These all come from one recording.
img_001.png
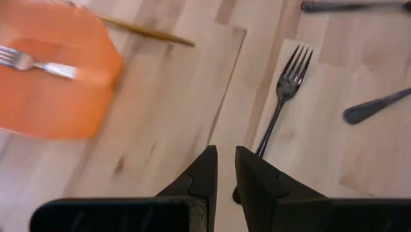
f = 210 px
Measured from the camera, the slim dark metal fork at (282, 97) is 22.6 cm away.
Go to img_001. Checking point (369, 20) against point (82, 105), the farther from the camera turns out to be point (369, 20).
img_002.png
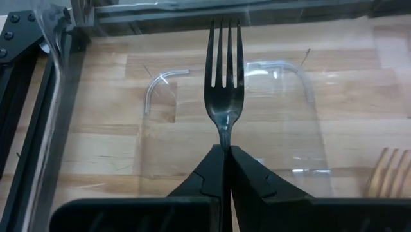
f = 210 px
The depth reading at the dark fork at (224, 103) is 11.2 cm.
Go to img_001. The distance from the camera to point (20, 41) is 27.5 cm.
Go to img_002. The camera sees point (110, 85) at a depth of 20.0 cm.
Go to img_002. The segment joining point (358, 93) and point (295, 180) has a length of 9.0 cm.
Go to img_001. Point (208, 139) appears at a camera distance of 22.2 cm.
